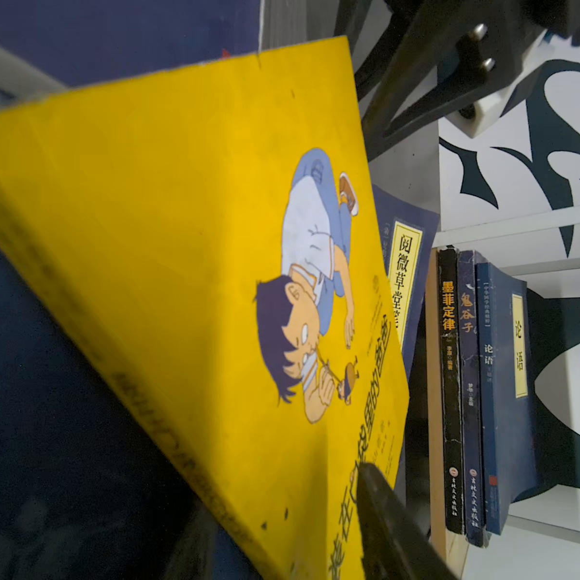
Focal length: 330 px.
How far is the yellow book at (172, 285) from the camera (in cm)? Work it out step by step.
Real span ≈ 8.6 cm
Edge pixels: (133, 79), (217, 519)
Span in the image = √((217 − 133)² + (519 − 79)²) = 448 px
Distance from the camera = focal length × real span / span in the image = 330 × 8.6 / 448 = 6.3 cm
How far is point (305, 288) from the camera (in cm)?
10.5
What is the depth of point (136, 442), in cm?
8.0
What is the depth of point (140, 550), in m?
0.080
